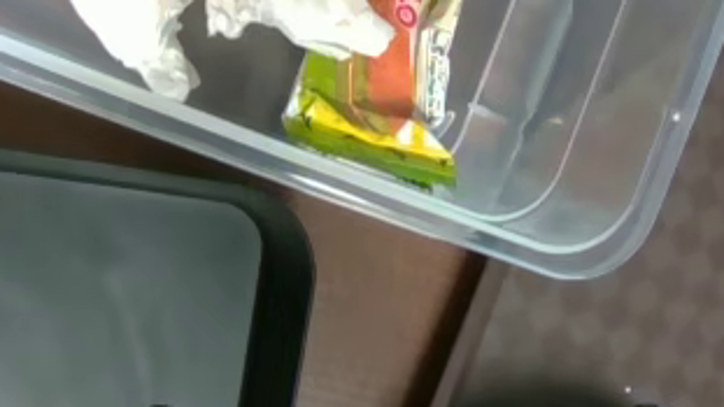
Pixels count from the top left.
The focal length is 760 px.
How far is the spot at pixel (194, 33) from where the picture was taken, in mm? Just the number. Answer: 229
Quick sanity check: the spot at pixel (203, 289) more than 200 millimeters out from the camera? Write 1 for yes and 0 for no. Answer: 1
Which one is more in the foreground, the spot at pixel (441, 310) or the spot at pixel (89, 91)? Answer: spot at pixel (89, 91)
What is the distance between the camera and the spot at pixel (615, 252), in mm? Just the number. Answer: 159
